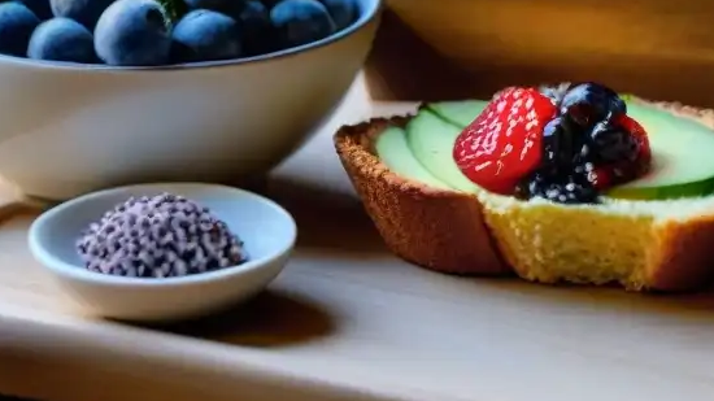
Along the camera's viewing axis, the golden crust at column 478, row 249 is 26.3 in out.
Seen from the camera, the bowl of blueberries at column 131, row 30 lies at a depth of 26.8 in.
The distance separating the golden crust at column 478, row 249 and the small white dish at column 177, row 290 is roughly 3.5 in.
The estimated distance from the white ceramic bowl at column 134, row 105 to the bowl of blueberries at column 131, row 30 is 0.8 in.
